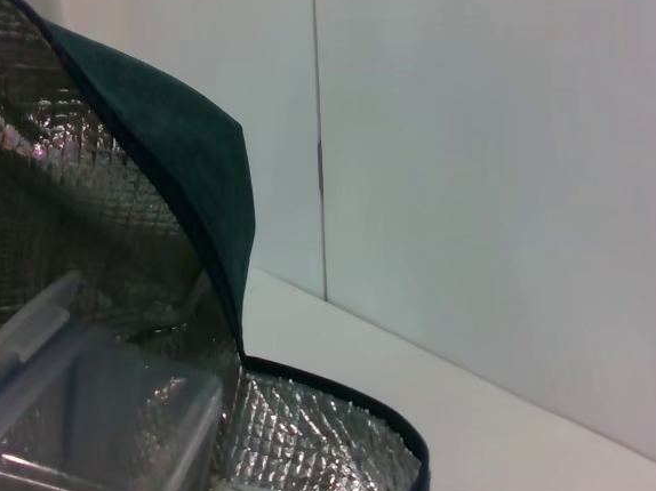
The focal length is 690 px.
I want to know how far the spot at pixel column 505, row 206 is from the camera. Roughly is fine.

38 centimetres.

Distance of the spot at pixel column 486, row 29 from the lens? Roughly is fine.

36 centimetres.

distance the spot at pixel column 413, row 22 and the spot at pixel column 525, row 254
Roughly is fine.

15 centimetres.

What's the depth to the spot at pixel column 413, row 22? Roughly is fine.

40 centimetres.

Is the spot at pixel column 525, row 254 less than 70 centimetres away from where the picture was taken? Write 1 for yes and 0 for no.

1

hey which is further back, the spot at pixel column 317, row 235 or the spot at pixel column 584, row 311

The spot at pixel column 317, row 235.

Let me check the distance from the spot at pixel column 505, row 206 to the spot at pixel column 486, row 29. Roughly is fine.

9 centimetres.

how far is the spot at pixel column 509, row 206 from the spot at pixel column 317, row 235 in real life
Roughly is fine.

20 centimetres.

